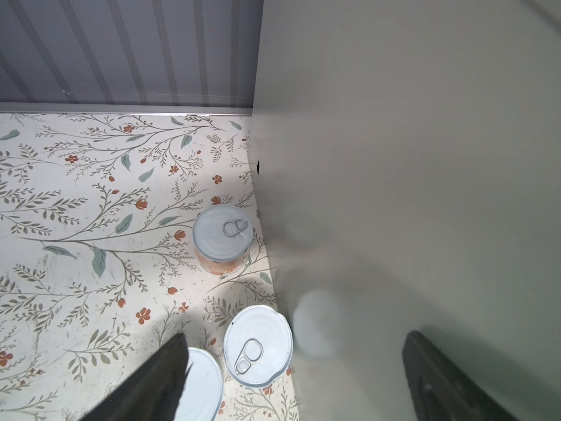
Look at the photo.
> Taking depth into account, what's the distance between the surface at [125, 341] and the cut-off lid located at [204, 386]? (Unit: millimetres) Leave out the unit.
123
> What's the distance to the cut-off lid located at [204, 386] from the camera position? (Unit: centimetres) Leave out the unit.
23.5
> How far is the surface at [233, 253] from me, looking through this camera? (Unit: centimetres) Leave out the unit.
29.9
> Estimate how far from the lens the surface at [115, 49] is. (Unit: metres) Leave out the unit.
0.399
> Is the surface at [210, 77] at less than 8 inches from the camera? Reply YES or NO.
NO.
